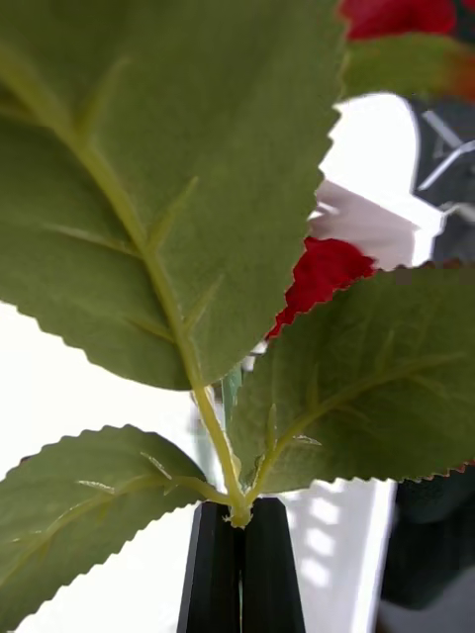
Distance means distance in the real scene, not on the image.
Euclidean distance point x=132, y=551 to point x=41, y=491: 0.25 m.
point x=41, y=491 vs point x=384, y=224 farther: Point x=384, y=224.
point x=132, y=551 depth (from camera): 0.28 m.
depth gap point x=135, y=403 vs point x=364, y=175: 0.05 m.
depth offset point x=353, y=536 relative to point x=79, y=569: 0.21 m.
point x=384, y=224 / point x=364, y=175 distance: 0.04 m.
